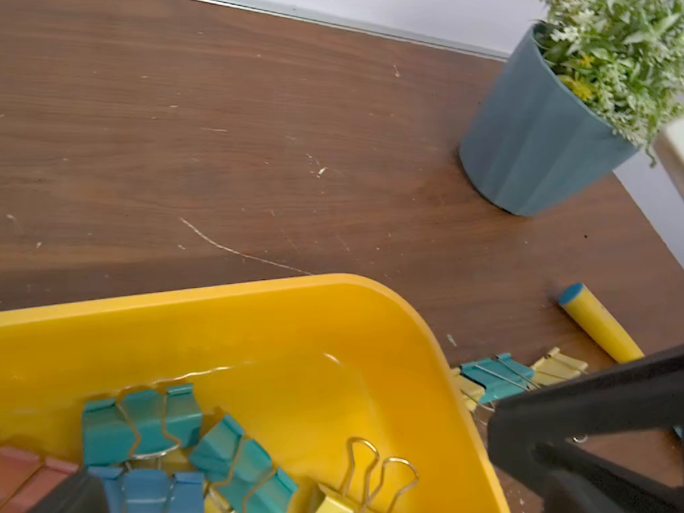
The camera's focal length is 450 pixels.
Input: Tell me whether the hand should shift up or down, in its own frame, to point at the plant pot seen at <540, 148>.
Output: Down.
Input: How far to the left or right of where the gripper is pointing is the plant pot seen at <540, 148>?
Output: 18.4 cm to the right.
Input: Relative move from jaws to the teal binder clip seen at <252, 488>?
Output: 3.2 cm to the left, 11.5 cm down, 7.8 cm forward.
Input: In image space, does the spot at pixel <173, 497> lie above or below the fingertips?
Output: Below.
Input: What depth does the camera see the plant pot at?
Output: 37.5 cm.
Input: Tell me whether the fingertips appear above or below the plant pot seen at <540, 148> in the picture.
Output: Below.
